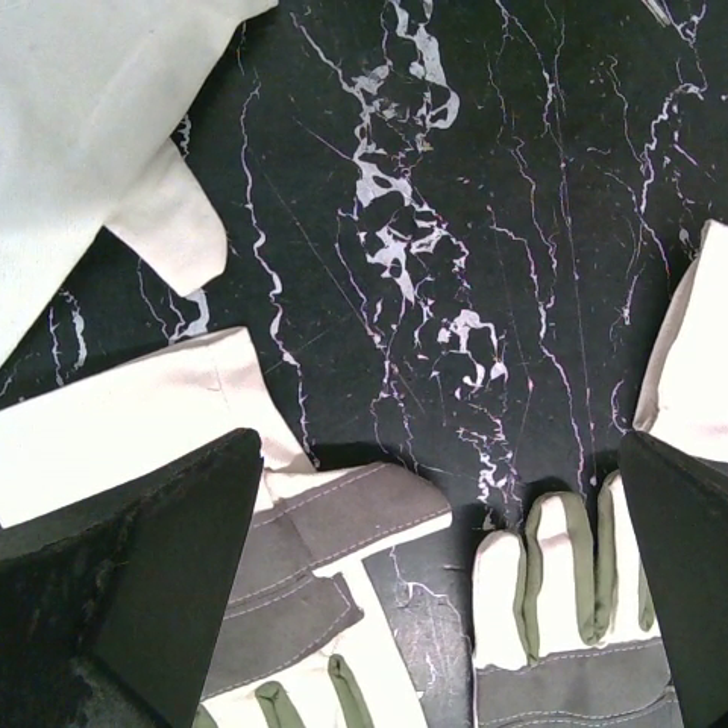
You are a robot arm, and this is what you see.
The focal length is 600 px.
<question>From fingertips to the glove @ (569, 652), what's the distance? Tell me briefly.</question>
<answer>Straight-line range from the fingertips to the glove @ (569, 652): 227 millimeters.</answer>
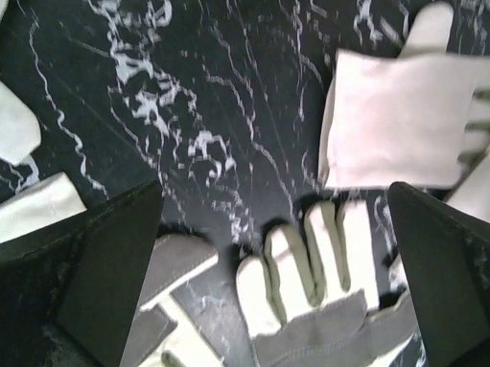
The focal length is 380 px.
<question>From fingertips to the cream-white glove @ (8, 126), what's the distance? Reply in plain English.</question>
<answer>Straight-line range from the fingertips to the cream-white glove @ (8, 126): 221 millimeters.</answer>
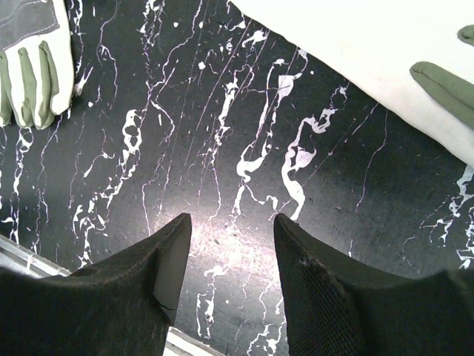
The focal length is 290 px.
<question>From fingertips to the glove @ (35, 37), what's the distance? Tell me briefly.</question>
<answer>Straight-line range from the fingertips to the glove @ (35, 37): 331 millimeters.</answer>
